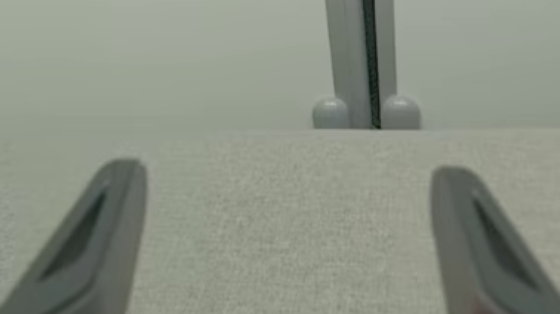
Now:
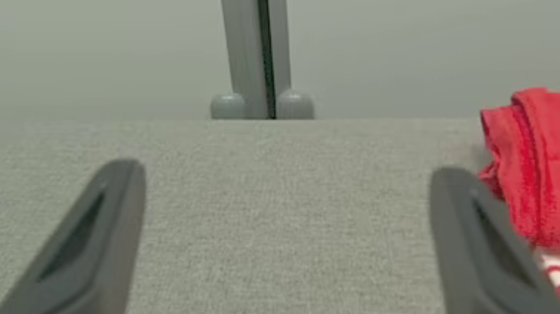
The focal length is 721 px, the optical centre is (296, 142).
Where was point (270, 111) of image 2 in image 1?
[374, 118]
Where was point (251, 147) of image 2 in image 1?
[371, 159]
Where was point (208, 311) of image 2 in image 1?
out of view
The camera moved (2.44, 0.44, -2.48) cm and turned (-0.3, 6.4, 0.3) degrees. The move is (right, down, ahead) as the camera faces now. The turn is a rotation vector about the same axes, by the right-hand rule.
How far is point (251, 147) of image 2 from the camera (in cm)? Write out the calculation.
In image 1: (371, 159)
Lens distortion: small
Corrected for the turn = (371, 159) rotated by (0.3, -6.4, -0.3) degrees = (290, 155)
Parallax in x = 290 - 251 = 39 px
Pixels from centre = 290 - 296 = -6 px
Depth = (focal length × move right - pixels from centre × move ahead) / parallax = (721 × 2.44 - (-6) × (-2.48)) / 39 = (1759.24 - 14.88) / 39 = 1744.36 / 39 = 44.7 cm
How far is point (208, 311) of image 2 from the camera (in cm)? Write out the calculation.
In image 1: out of view, so can't triangulate
Depth ≈ 30.4 cm
